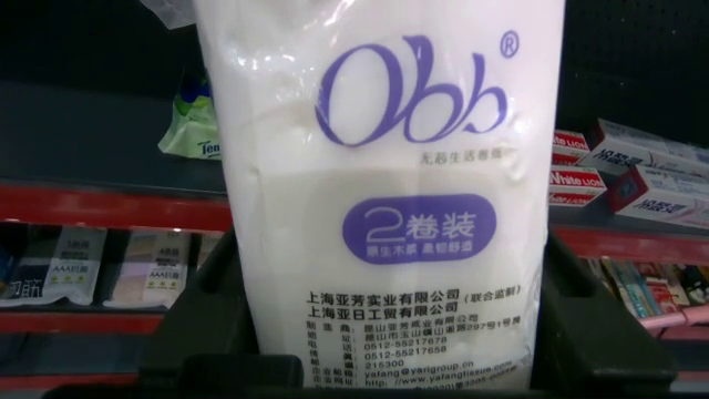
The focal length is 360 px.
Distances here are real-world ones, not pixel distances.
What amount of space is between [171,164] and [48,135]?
0.128 metres

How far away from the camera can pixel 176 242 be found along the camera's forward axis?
73.8cm

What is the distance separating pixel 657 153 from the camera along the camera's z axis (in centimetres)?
48.8

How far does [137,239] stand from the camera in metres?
0.726

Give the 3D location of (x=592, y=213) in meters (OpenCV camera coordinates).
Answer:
(0.315, 0.019, 0.471)

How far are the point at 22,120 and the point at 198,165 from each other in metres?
0.188

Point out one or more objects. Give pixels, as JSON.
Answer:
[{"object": "held roll pack", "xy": [399, 166]}]

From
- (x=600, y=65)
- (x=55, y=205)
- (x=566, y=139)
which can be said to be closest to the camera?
(x=55, y=205)

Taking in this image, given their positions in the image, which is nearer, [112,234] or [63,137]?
[63,137]

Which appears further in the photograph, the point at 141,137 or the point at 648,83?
the point at 648,83

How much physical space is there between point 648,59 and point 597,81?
7.9 centimetres

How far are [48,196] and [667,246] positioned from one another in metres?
0.743

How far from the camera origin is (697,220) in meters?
0.492

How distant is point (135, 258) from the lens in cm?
70.4

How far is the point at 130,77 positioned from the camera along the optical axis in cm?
43.9

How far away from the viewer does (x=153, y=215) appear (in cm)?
37.0

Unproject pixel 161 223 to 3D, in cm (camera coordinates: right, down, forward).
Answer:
(-19.9, 2.6, 37.6)

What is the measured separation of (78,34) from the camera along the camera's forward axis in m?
0.453
